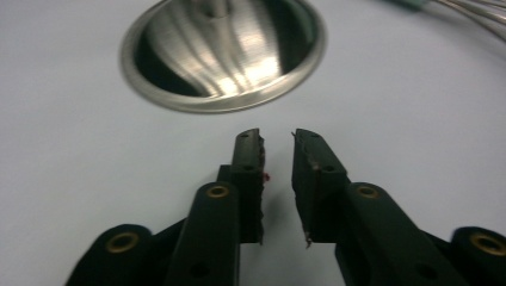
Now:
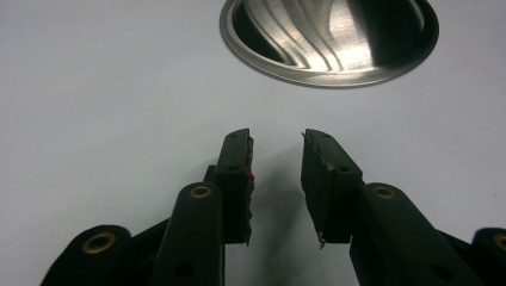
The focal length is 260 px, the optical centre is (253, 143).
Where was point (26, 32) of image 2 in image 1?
out of view
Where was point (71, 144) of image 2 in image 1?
out of view
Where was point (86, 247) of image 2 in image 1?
on the gripper
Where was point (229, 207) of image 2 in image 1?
on the gripper
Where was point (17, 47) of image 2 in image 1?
out of view
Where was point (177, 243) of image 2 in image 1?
on the gripper
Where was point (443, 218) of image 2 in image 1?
hidden
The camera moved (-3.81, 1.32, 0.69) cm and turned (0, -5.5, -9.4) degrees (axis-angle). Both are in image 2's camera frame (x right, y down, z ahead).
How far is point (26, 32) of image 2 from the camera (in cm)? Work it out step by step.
In image 1: out of view, so can't triangulate
Depth by eye ~ 19.3 cm
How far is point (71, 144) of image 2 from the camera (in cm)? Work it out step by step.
In image 1: out of view, so can't triangulate
Depth by eye ~ 13.3 cm
